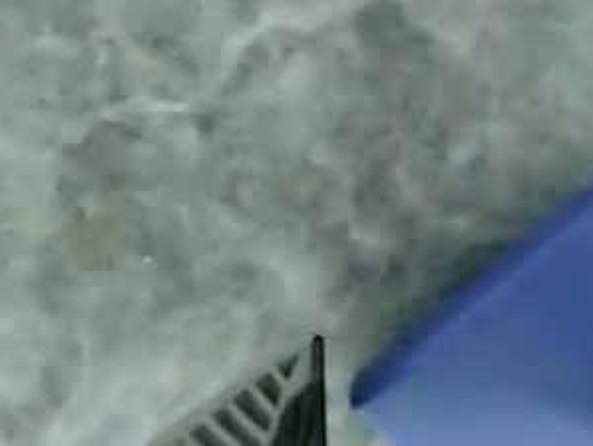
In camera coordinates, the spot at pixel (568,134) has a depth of 11.6 cm.
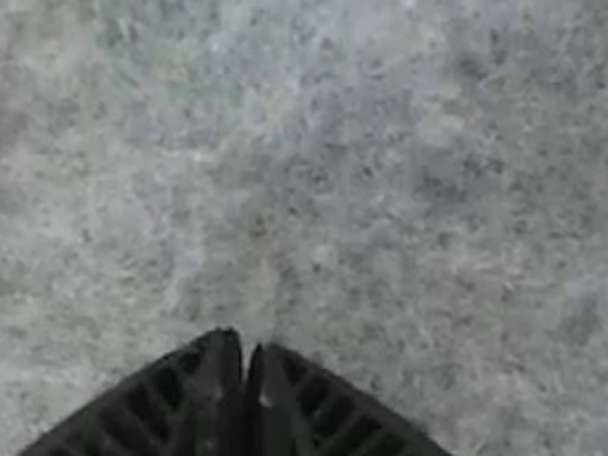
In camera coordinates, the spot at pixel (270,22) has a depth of 13.6 cm.
